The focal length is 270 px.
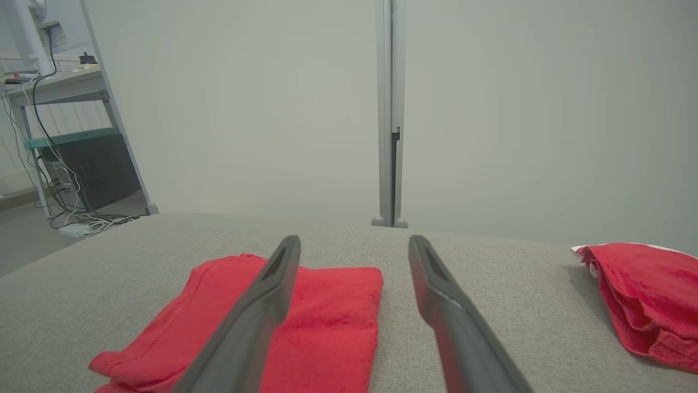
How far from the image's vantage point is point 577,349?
22.0 cm

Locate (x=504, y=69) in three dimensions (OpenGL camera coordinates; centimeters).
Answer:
(34.7, 32.9, -58.9)

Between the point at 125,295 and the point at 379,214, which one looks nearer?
the point at 125,295

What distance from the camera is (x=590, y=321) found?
0.247m

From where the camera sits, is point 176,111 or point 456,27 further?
point 176,111

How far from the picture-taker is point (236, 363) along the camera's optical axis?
0.058 metres

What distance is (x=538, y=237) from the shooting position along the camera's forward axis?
697 millimetres

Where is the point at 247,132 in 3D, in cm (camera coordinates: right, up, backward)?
(-32.0, 26.8, -85.3)

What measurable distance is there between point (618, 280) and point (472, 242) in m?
0.186

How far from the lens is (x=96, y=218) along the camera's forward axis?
1565 mm

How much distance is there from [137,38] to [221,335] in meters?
1.169

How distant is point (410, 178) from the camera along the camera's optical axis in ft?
2.483

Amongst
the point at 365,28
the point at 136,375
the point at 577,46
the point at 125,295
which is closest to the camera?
the point at 136,375

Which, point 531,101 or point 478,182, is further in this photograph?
point 478,182

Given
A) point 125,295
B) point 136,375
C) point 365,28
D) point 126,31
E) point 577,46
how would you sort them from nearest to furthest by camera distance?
1. point 136,375
2. point 125,295
3. point 577,46
4. point 365,28
5. point 126,31

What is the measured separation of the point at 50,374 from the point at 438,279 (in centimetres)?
35.9

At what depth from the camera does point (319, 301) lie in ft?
0.769

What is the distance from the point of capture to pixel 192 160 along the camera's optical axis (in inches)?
37.72

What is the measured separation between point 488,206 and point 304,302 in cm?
63.7

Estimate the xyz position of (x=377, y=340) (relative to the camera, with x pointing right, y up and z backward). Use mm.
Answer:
(24, -100, -217)

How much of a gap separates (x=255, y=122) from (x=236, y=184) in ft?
0.777

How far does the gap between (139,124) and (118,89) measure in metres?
0.132

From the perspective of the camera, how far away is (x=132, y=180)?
5.879 feet
